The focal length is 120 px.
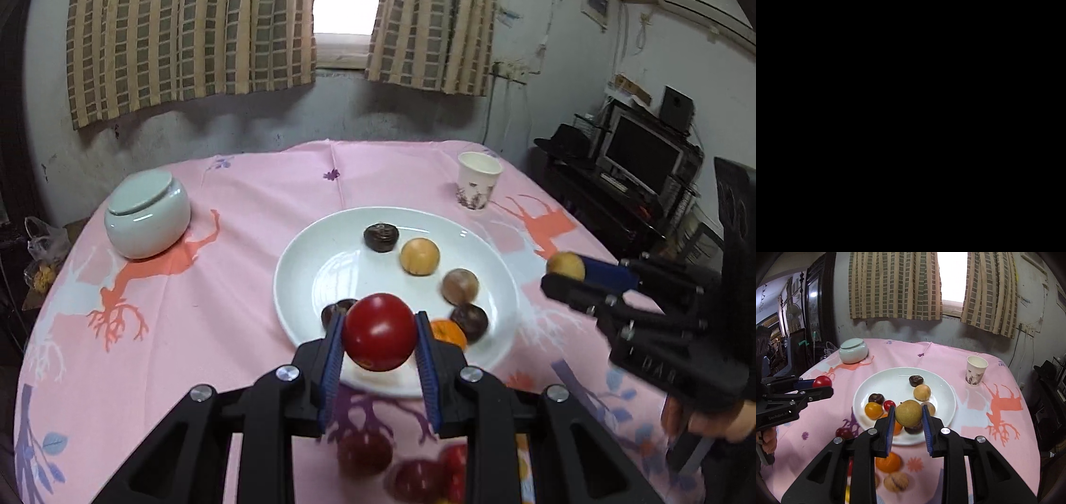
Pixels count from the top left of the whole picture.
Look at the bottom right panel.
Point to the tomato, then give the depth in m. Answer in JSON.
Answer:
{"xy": [822, 381], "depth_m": 0.135}

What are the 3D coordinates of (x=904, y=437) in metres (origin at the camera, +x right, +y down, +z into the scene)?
(-0.009, 0.119, 0.220)

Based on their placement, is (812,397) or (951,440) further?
(812,397)

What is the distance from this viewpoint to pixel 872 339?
2.192 feet

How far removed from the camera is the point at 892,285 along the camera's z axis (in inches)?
28.15

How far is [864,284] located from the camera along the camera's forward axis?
0.753m

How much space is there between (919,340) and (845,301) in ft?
3.206

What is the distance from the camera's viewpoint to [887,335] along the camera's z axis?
110.8 cm

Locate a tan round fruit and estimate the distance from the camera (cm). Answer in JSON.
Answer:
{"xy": [908, 412], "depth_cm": 10.2}

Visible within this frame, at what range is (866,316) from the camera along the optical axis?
958mm

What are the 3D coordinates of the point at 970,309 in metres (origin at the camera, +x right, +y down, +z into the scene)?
(0.430, -0.490, 0.662)

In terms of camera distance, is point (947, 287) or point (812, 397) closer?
point (812, 397)

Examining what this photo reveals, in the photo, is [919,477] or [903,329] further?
[903,329]

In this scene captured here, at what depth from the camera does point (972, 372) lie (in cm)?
31.7

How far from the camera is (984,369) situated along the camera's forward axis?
0.297 meters

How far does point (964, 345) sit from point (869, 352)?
790 millimetres

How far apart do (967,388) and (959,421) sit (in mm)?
127

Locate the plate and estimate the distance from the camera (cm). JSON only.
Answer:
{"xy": [942, 387], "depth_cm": 32.5}

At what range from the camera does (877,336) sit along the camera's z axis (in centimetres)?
115.0

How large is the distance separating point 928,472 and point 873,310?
1184 mm
